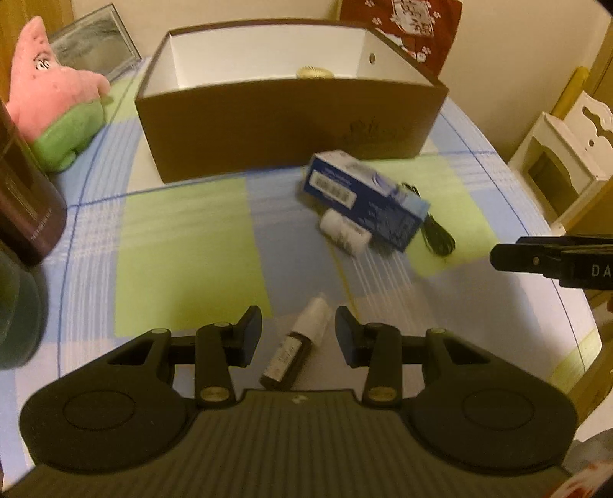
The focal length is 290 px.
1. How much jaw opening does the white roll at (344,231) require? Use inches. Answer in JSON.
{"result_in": 1.1}
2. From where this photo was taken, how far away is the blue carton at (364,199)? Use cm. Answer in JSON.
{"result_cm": 25.4}
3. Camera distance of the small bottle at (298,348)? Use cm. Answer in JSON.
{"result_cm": 20.5}
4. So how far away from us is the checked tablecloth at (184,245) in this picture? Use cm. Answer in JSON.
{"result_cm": 27.2}
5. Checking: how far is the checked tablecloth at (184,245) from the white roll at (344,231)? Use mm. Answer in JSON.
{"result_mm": 158}
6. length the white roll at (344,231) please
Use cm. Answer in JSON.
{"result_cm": 5.2}
